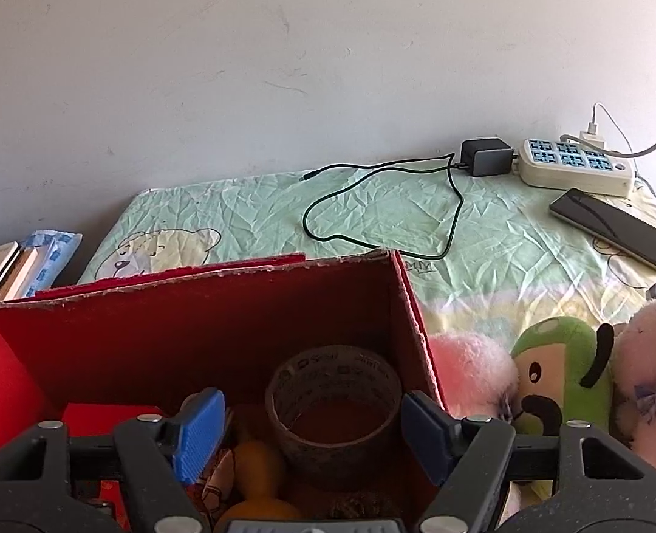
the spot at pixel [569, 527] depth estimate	51 mm
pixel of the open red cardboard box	[217, 317]
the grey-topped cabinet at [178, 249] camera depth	not in the image
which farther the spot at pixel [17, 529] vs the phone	the phone
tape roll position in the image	[335, 408]
